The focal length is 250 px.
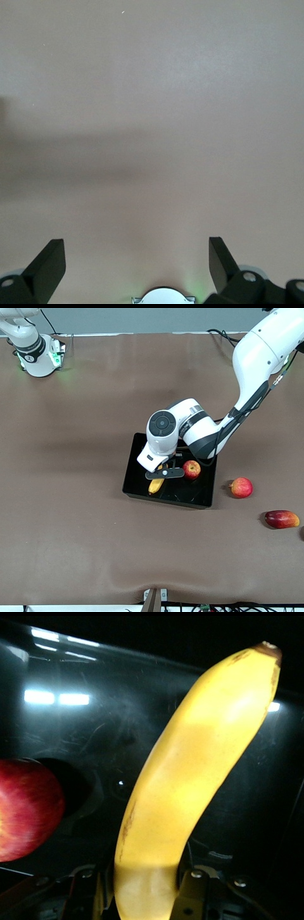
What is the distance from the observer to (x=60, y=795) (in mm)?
182

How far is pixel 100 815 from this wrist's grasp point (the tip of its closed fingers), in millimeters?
75

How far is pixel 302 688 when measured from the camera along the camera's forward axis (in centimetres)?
18.2

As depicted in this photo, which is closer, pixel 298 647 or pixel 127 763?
pixel 298 647

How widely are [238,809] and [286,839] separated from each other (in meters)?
0.05

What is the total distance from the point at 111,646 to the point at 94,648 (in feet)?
0.05

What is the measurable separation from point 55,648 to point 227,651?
0.14 meters

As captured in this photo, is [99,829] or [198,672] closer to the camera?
[198,672]

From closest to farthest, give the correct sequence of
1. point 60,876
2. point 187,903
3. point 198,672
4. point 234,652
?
1. point 187,903
2. point 234,652
3. point 198,672
4. point 60,876

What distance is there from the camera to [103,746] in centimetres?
21.1

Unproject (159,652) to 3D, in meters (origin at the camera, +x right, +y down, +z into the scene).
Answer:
(0.006, -0.088, 0.187)

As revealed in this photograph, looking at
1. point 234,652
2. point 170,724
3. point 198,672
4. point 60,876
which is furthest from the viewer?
point 60,876

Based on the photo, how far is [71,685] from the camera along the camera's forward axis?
0.20 metres

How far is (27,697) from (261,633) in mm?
182

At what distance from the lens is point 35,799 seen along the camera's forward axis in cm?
16.2

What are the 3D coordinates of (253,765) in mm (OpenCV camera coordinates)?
(86, -2, 204)

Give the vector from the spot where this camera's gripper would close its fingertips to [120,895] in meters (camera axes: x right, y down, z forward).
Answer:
(-0.014, 0.005, -0.032)

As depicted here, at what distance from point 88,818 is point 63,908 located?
136 mm

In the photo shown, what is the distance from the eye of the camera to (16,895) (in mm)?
102

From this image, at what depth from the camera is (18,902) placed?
98mm

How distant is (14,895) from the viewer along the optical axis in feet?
0.34

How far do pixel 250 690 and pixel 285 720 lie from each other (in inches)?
4.74

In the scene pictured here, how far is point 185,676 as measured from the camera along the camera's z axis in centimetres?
19.6

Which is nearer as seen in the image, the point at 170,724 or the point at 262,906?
the point at 262,906

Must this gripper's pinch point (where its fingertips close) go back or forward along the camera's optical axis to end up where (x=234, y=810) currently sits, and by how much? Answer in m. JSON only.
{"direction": "forward", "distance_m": 0.048}

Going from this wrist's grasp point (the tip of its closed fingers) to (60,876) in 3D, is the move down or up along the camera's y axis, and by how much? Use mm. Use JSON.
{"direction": "down", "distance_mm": 39}

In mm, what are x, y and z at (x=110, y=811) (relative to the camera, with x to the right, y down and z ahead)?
(-37, 39, 219)
